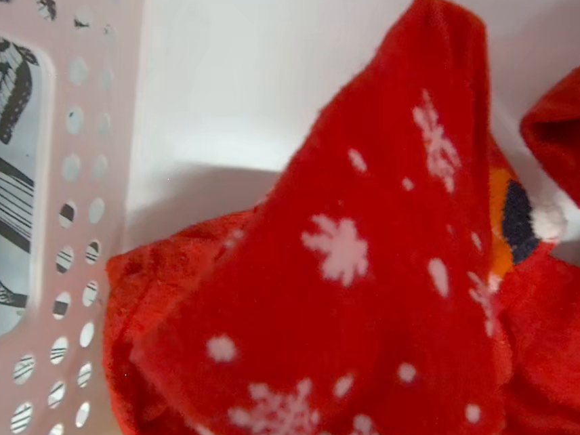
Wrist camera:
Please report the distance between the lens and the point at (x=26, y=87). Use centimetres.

Depth: 18.9 centimetres.

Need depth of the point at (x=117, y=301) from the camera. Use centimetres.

14.7 centimetres, roughly.

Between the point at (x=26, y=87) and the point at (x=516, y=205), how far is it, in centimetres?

About 19.5 centimetres, straight-line.

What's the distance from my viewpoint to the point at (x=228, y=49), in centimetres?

17.5 centimetres or so.

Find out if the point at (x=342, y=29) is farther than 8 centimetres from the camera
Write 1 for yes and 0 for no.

1

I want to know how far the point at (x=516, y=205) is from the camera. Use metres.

0.152 metres from the camera.

